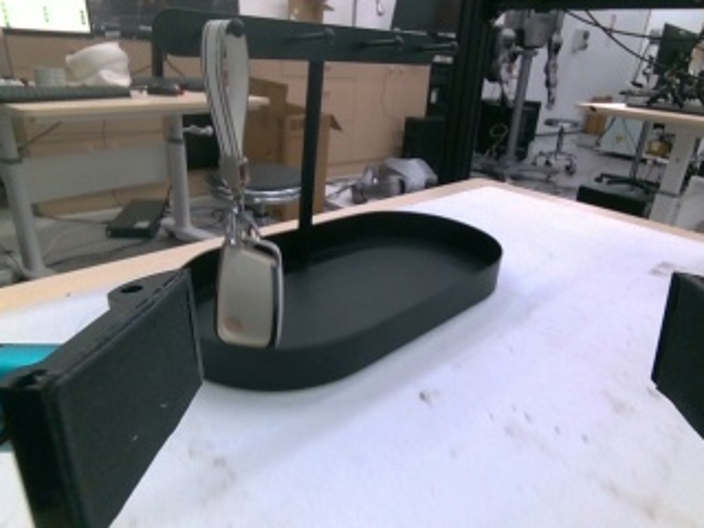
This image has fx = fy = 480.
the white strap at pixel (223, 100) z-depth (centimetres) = 26
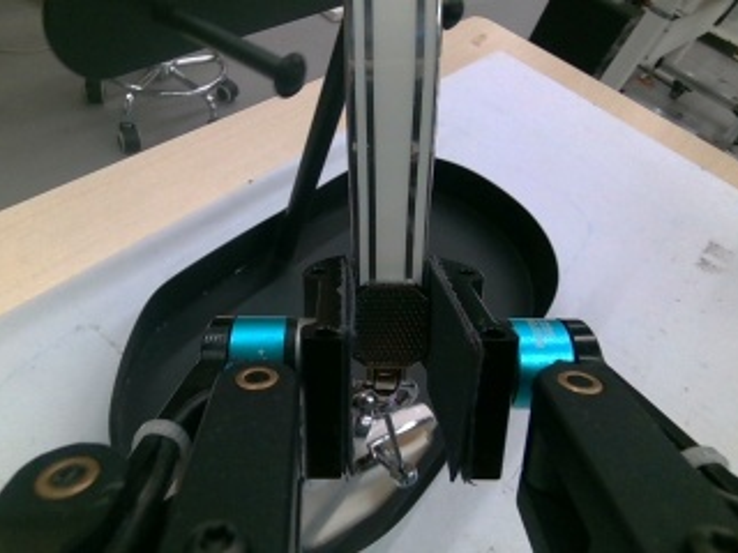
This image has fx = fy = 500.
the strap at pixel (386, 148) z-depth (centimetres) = 8
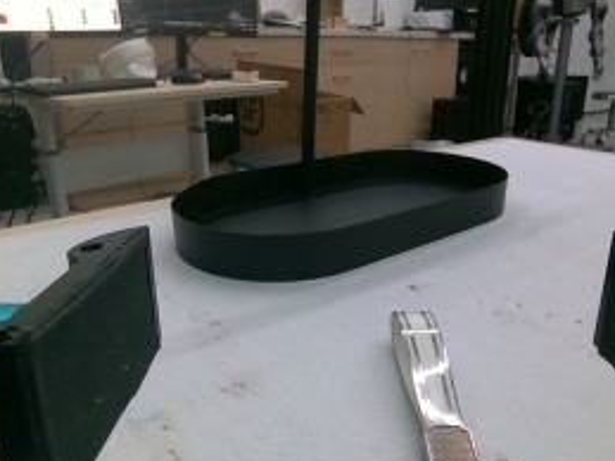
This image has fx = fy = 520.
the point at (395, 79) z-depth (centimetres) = 318
